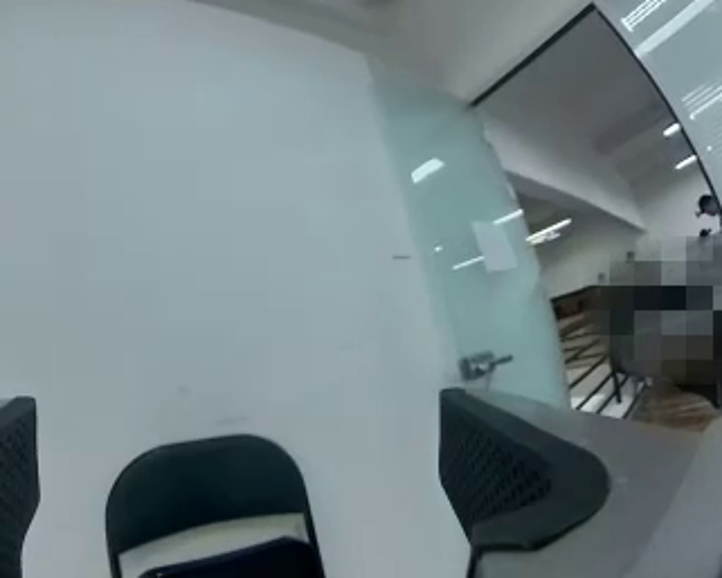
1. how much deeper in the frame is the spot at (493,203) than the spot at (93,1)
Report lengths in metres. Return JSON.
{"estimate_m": 1.00}
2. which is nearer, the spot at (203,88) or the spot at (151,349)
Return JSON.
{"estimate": "spot at (151,349)"}
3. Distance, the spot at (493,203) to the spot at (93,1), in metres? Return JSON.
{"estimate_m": 1.96}
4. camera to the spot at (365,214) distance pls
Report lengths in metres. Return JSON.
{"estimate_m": 1.21}
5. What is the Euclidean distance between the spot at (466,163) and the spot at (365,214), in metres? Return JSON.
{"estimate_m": 0.77}
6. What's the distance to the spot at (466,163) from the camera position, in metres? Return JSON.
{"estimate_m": 1.67}
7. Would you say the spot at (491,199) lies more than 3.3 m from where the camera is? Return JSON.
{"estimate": false}
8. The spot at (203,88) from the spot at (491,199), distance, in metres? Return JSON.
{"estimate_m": 1.40}
